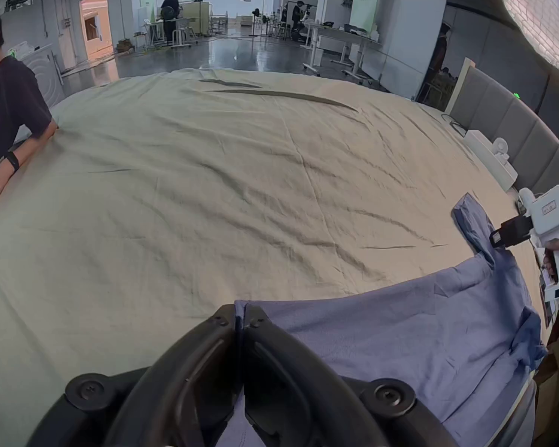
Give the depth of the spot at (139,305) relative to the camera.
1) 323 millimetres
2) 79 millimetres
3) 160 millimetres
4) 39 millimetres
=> 3
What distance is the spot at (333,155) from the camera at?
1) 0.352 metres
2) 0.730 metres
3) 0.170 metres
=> 1
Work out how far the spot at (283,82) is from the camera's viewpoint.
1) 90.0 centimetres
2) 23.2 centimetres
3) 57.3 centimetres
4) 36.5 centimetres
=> 3
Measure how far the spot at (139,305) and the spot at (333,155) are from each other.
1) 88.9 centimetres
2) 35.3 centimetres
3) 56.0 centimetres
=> 2
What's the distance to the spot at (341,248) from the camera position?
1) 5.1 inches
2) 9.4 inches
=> 2
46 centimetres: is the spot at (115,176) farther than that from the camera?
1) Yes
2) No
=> 2
